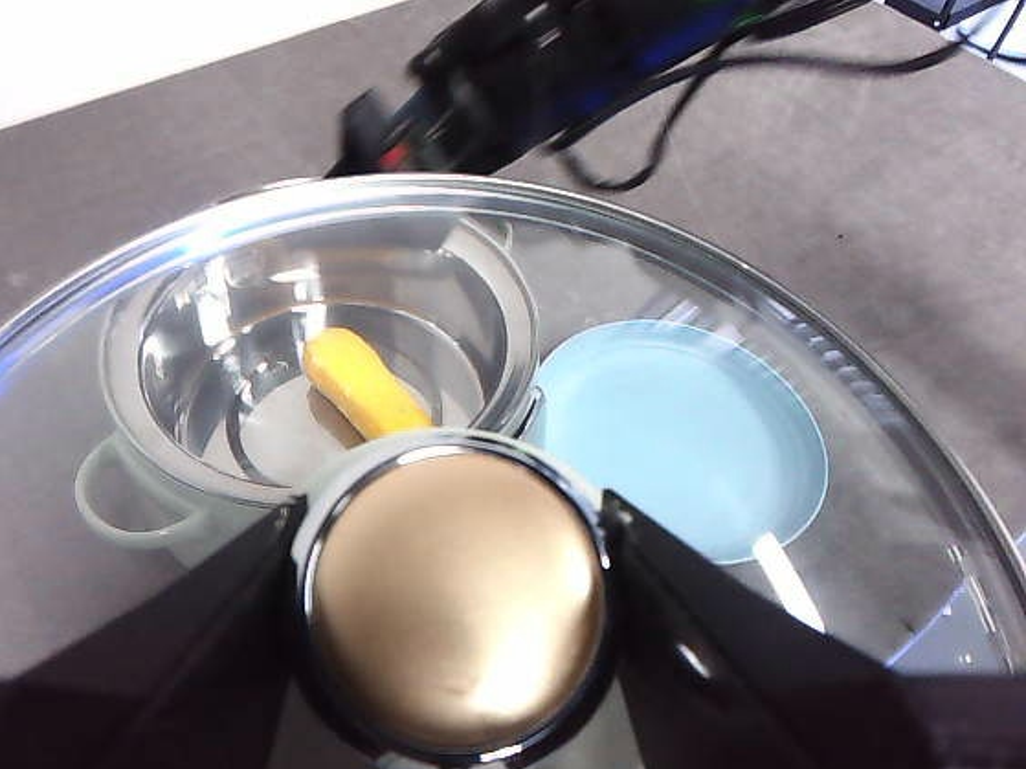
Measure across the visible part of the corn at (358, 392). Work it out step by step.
Actual size ≈ 3.7 cm
Edges: (341, 409), (385, 368)
Size in pixels = √((385 − 341)² + (409 − 368)²) = 60 px
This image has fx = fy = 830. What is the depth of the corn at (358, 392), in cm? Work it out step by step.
Depth = focal length × actual size ÷ size in pixels = 830 × 3.7 ÷ 60 = 51.2 cm
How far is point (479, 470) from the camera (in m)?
0.109
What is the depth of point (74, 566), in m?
0.508
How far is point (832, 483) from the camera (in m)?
0.554
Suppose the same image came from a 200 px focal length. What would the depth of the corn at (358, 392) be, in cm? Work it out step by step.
Depth = focal length × actual size ÷ size in pixels = 200 × 3.7 ÷ 60 = 12.3 cm
